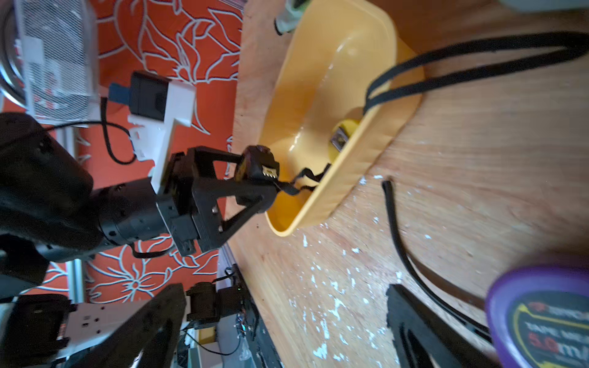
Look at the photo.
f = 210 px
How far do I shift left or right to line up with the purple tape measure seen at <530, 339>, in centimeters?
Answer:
right 12.1
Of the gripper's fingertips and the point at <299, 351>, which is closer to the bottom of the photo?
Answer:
the point at <299, 351>
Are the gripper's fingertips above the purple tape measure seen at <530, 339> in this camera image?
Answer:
yes
